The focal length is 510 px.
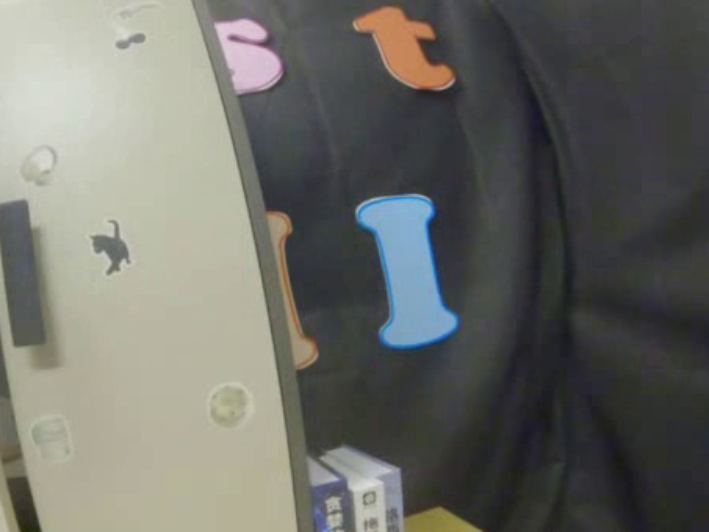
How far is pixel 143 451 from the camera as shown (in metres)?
0.373

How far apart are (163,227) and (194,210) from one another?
1.33 inches

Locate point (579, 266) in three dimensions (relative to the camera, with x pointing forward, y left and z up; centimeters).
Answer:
(103.3, -50.6, 1.9)

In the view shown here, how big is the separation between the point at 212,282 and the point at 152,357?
91mm

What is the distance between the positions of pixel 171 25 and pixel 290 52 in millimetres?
540

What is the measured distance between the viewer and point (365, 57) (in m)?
1.012

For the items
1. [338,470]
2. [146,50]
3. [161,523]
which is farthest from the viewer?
[338,470]

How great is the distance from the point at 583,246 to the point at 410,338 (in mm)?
465

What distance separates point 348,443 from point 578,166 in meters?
0.817

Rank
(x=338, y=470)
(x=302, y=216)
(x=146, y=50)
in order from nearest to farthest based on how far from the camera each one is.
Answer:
(x=146, y=50)
(x=338, y=470)
(x=302, y=216)

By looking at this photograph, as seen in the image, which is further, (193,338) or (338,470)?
(338,470)

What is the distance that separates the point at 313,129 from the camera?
3.090ft

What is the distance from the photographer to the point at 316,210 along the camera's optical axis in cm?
91.6

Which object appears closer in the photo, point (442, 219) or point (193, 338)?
point (193, 338)

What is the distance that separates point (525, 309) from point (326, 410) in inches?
18.54

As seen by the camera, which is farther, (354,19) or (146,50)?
(354,19)

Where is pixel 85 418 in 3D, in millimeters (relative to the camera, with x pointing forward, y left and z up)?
(358, 223, -146)

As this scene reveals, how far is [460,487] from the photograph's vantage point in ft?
3.145

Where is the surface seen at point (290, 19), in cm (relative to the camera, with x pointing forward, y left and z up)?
(99.0, 8.5, 61.9)

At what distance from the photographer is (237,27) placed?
0.949m

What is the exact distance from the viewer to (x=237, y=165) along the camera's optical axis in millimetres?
457

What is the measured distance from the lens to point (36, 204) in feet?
1.240

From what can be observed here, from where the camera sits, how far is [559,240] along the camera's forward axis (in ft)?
3.458
